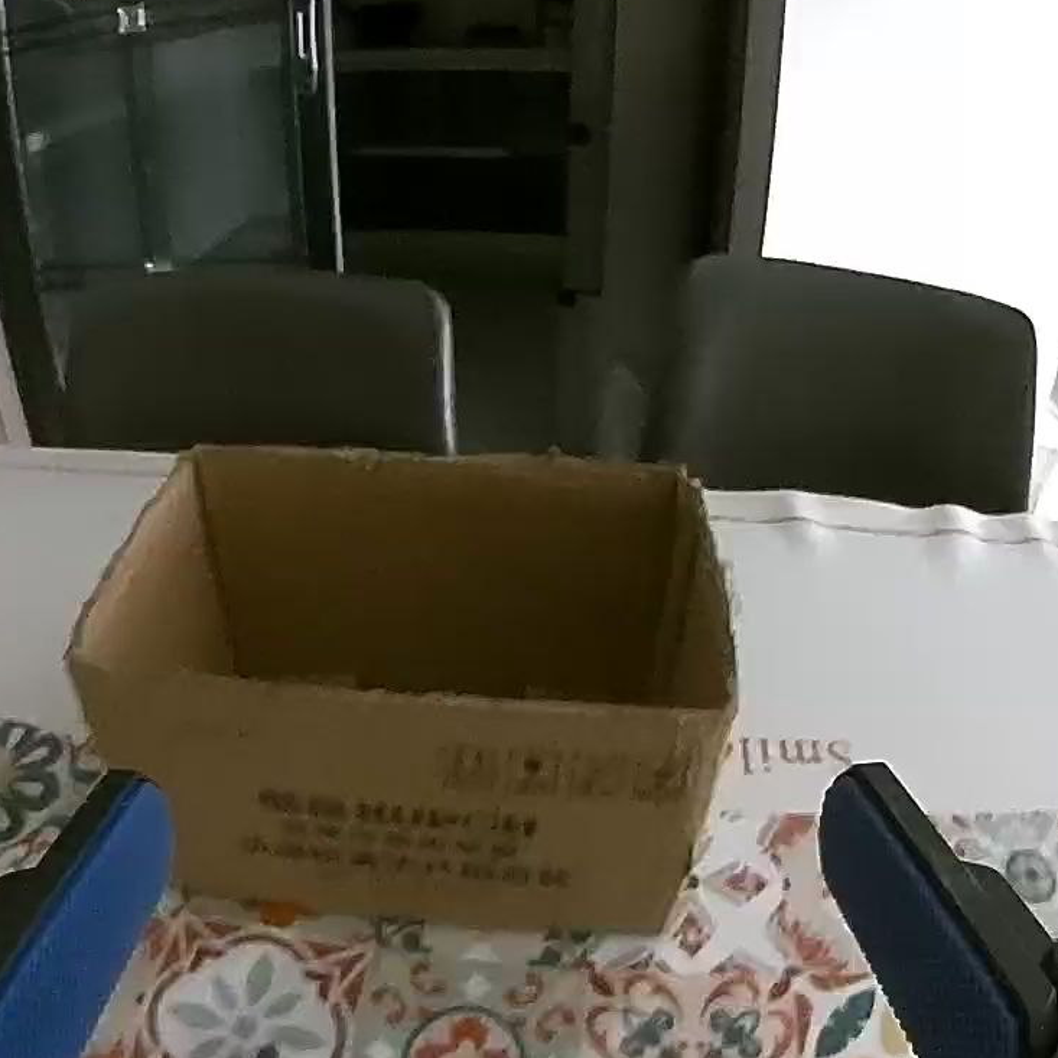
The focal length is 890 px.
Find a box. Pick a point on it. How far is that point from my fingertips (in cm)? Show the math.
Where the fingertips would meet: pixel (499, 779), depth ≈ 12.9 cm
Box: pixel (315, 618), depth ≈ 45.1 cm
Forward = object depth - fingertip depth = 45.1 - 12.9 = 32.2 cm
Right of the fingertips ≈ -9.2 cm
Down from the fingertips ≈ 0.7 cm
Straight-line distance = √(forward² + right² + down²) = √(32.2² + (-9.2)² + 0.7²) = 33.5 cm
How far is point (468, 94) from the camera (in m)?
2.953
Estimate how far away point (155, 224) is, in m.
1.564
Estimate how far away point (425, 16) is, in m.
2.818
